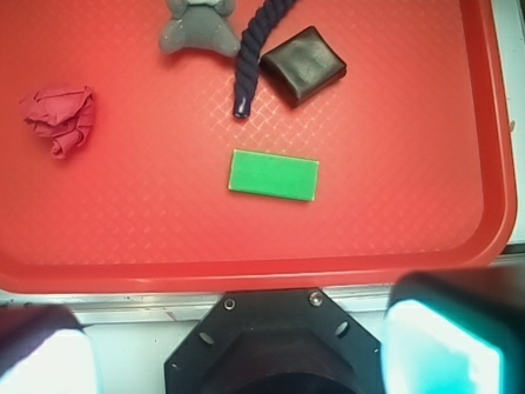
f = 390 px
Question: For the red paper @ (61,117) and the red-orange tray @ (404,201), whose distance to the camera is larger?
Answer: The red-orange tray

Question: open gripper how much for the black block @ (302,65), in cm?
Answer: Approximately 4.7cm

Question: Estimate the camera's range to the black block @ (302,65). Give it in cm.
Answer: Approximately 30.5cm

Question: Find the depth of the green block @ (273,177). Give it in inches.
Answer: Approximately 12.0in

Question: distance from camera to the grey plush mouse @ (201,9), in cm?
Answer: Approximately 29.8cm

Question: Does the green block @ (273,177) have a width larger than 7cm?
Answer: No

